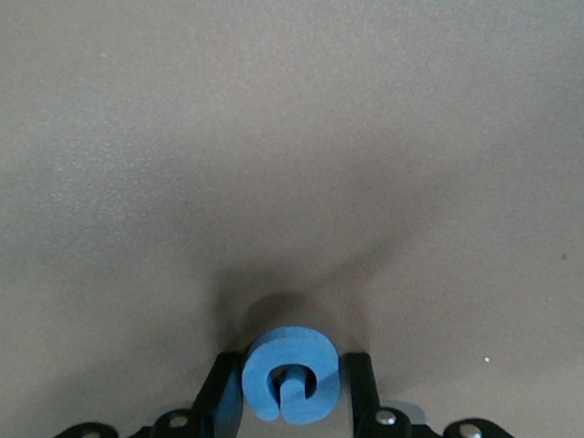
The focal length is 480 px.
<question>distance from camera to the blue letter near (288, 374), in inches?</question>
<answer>5.9 in</answer>
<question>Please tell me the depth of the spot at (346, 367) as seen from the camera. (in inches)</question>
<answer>5.8 in</answer>
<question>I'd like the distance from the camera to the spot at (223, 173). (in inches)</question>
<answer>5.6 in</answer>
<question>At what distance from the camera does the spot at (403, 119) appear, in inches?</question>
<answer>5.2 in</answer>
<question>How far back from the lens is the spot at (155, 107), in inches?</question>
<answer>5.4 in</answer>
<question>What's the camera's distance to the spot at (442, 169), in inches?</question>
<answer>5.4 in</answer>
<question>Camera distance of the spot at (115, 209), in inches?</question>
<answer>5.8 in</answer>
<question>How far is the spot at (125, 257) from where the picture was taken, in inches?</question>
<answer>6.0 in</answer>
